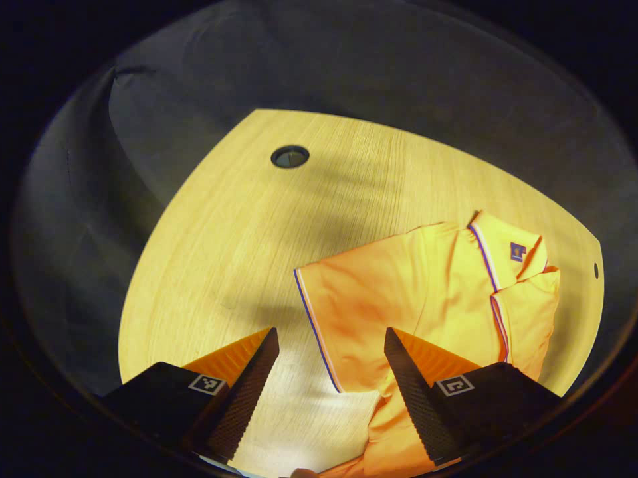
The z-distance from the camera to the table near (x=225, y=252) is 22.2cm.
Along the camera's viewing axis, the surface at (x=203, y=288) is 20.3cm out.
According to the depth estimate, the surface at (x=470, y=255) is 21.2cm from the camera.
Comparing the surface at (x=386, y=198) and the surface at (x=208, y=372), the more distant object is the surface at (x=386, y=198).
